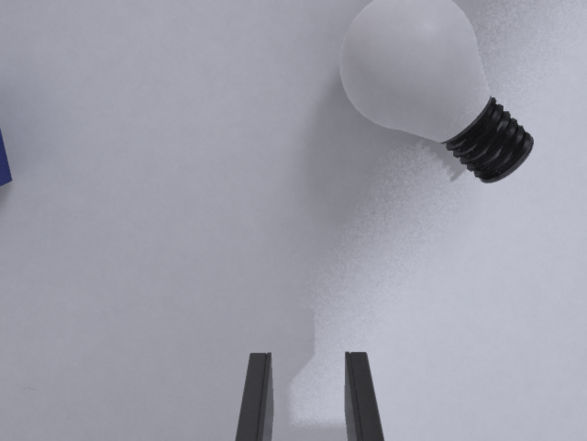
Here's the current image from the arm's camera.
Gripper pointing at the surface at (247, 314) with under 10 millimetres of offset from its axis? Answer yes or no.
No.
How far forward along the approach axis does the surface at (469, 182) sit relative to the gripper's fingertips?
45 millimetres.
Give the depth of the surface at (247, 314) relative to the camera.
166 millimetres.
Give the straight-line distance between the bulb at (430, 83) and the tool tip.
74 millimetres.
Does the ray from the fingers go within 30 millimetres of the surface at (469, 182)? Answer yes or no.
No.
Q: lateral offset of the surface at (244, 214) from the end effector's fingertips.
Left 20 millimetres.
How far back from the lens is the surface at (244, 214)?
155 millimetres.
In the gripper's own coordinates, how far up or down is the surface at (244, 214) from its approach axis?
Up 26 millimetres.
